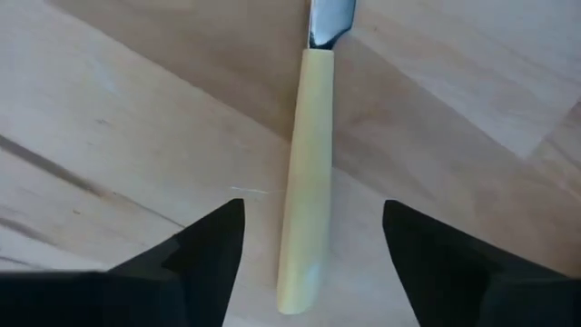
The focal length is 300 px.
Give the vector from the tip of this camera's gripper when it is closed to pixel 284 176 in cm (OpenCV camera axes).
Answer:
(-1.2, -1.2, 0.9)

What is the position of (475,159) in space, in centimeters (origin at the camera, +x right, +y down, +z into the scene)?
(7.9, -0.1, 12.4)

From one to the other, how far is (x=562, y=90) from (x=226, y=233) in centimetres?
13.9

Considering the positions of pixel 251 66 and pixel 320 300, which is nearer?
pixel 251 66

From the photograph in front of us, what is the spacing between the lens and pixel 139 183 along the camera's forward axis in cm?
11.4

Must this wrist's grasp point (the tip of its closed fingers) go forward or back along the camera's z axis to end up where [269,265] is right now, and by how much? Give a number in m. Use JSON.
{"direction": "forward", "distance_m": 0.023}

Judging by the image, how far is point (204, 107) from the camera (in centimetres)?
10.6

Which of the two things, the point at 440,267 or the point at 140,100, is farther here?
the point at 140,100

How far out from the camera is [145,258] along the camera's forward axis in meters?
0.062

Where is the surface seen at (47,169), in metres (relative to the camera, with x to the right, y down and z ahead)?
(-0.089, 0.003, 0.108)

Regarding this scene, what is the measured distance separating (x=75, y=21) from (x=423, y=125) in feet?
0.416

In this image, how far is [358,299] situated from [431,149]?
0.080 m

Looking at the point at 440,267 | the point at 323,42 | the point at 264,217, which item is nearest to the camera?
the point at 440,267

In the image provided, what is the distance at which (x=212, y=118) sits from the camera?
108 millimetres

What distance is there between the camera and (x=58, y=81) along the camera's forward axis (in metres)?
0.098

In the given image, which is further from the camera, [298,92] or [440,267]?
[298,92]

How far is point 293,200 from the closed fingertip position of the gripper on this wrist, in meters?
0.010

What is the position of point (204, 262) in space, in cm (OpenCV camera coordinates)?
(-1.9, 2.3, 6.7)

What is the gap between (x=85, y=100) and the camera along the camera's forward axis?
0.101 meters

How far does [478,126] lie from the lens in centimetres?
11.9

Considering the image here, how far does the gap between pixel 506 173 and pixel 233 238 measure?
119mm

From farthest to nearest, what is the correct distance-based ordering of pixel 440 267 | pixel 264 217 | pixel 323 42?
1. pixel 264 217
2. pixel 323 42
3. pixel 440 267

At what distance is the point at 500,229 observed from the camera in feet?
0.452

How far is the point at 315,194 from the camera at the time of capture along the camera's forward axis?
4.32 inches

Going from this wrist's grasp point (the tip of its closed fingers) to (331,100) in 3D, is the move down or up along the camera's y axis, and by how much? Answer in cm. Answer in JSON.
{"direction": "up", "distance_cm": 4.0}

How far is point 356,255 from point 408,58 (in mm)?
86

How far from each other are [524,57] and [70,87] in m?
0.164
